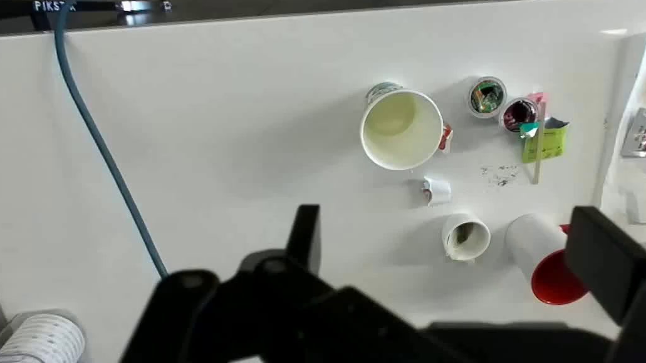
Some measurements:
### Work out how far the surface at (631,162) is from the small white cup at (465,237). [cm] Return JSON.
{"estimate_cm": 25.7}

### nearer the camera? the surface at (208,7) or the small white cup at (465,237)
Return JSON.
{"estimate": "small white cup at (465,237)"}

### Let me know the depth of the thin stick at (539,153). [cm] Return JSON.
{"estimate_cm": 59.5}

### Tell me the distance from the viewpoint to the surface at (416,334). [cm] Return JSON.
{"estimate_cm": 8.5}

### How far off is the surface at (498,67) from whoever took this picture, in cm? Return JSON.
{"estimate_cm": 56.3}

